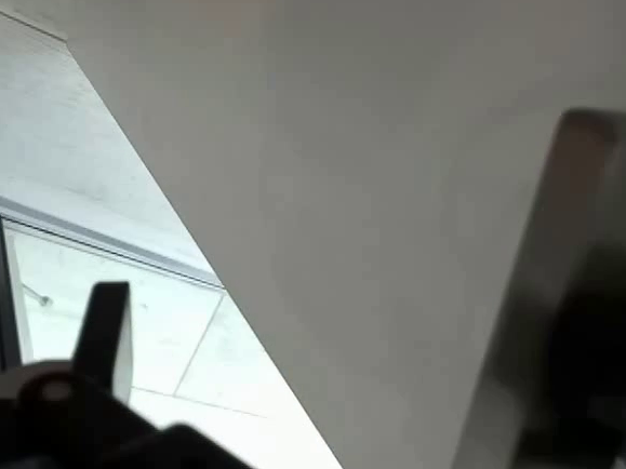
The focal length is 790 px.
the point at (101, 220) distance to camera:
115.5 centimetres
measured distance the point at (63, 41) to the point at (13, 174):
19.8 centimetres
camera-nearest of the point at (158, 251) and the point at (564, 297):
The point at (564, 297)
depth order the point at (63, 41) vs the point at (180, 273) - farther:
The point at (180, 273)
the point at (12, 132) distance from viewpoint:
103.5 centimetres
